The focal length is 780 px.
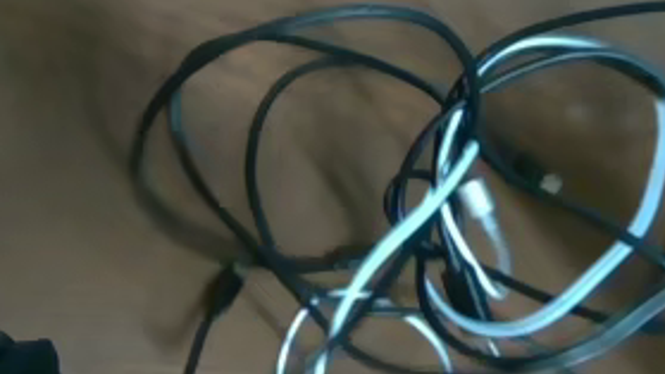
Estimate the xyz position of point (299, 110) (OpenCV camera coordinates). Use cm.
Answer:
(-1.7, -4.1, 41.3)

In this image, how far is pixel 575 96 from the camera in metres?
0.536

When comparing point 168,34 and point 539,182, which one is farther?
point 539,182

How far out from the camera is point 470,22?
0.502 m

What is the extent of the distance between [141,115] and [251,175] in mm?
60

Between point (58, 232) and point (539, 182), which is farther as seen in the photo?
point (539, 182)

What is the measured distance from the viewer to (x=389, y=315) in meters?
0.406

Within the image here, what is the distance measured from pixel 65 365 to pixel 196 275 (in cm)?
6.6

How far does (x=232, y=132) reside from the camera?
39.0 centimetres

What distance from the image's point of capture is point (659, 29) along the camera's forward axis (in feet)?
2.024

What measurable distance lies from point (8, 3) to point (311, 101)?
15.5cm

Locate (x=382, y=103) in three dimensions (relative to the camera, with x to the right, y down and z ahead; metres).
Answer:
(0.029, -0.049, 0.443)

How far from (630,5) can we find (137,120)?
1.371 ft

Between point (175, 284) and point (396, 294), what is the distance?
4.67 inches

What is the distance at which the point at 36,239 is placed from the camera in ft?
1.082

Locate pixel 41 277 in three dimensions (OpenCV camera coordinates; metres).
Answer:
(-0.118, 0.036, 0.327)

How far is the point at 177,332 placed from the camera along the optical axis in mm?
350

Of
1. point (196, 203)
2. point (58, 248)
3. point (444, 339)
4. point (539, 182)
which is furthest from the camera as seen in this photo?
point (539, 182)

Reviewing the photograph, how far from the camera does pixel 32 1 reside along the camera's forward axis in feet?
1.164

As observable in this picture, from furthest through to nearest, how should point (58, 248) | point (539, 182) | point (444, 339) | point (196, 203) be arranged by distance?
point (539, 182)
point (444, 339)
point (196, 203)
point (58, 248)

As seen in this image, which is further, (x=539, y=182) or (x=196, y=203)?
(x=539, y=182)

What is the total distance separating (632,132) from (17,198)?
420 millimetres

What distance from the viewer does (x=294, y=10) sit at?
430mm
